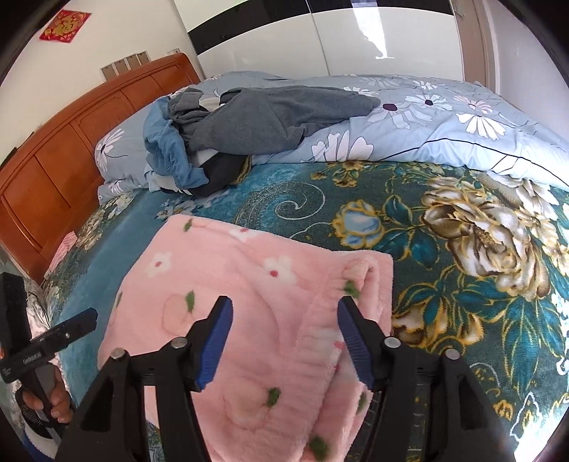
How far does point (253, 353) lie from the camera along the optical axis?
13.2 centimetres

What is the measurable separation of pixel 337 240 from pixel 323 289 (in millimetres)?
128

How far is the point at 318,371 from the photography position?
0.356ft

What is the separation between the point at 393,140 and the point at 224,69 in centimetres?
182.8

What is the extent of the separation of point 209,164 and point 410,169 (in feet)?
1.265

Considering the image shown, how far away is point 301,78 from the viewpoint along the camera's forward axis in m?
1.301

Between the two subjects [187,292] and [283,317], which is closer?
[283,317]

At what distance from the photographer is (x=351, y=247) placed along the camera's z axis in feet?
0.821

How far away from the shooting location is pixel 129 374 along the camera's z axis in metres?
0.053

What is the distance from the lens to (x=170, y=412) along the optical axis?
0.042 metres

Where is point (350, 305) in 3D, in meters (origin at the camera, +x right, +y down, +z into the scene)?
(0.033, 0.030, 0.101)

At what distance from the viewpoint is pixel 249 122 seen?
15.74 inches

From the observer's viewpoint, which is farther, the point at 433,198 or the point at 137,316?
the point at 433,198

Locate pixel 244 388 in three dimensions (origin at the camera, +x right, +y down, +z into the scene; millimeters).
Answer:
(-25, 92, 117)

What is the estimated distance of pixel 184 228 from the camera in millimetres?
233

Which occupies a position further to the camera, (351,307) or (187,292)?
(187,292)

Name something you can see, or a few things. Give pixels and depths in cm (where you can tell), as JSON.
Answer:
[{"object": "pale blue daisy quilt", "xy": [444, 117], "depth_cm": 28.5}, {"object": "orange wooden headboard", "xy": [71, 141]}, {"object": "pink fleece garment", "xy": [248, 284], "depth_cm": 16.6}, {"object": "glossy white wardrobe", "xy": [355, 38]}, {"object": "teal flowered bedspread", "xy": [305, 206], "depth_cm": 32.6}]

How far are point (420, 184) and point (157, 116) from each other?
0.543 m
